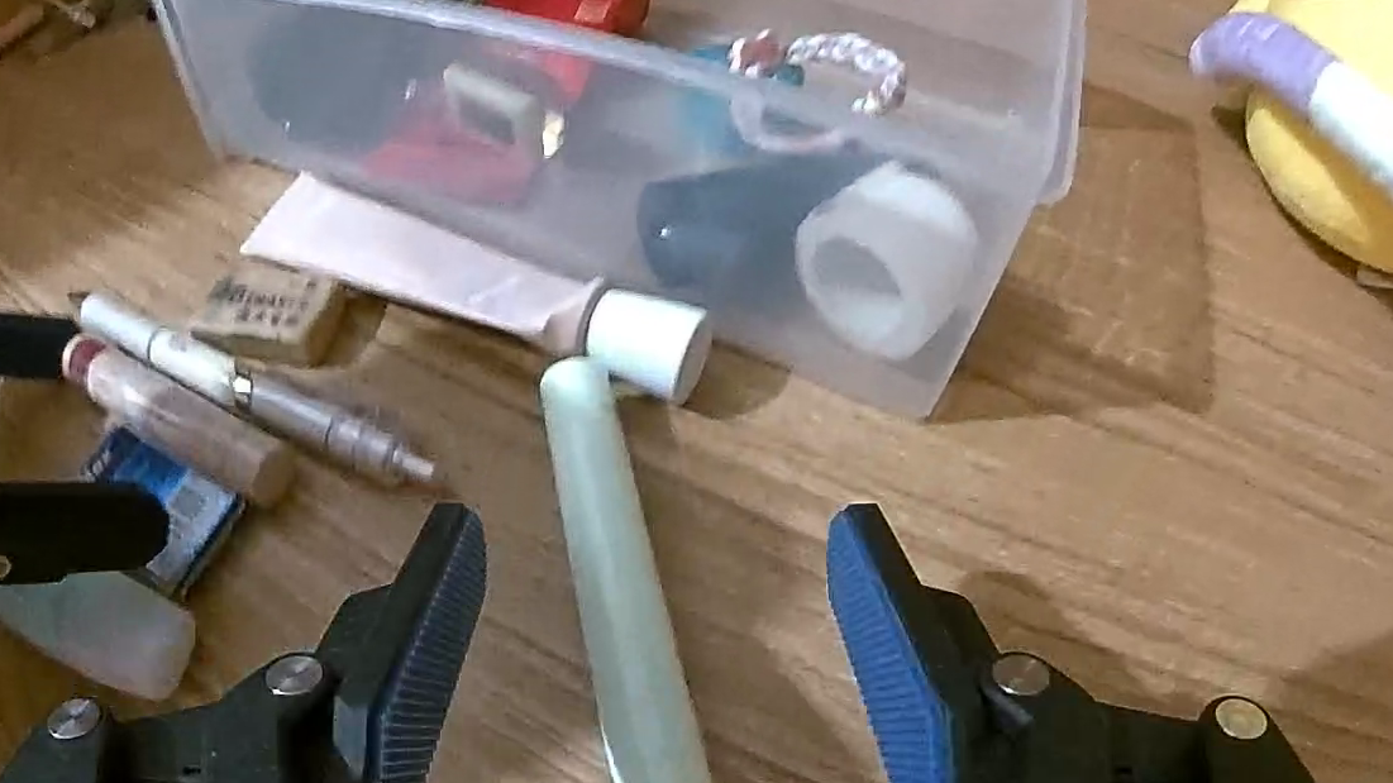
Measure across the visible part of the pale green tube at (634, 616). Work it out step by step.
Physical size ≈ 1.5 cm
Edges: (582, 629), (667, 608)
Size in the image = √((667 − 582)² + (629 − 608)²) = 88 px
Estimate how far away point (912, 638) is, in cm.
8.2
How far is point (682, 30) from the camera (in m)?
0.293
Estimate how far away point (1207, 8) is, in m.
0.282
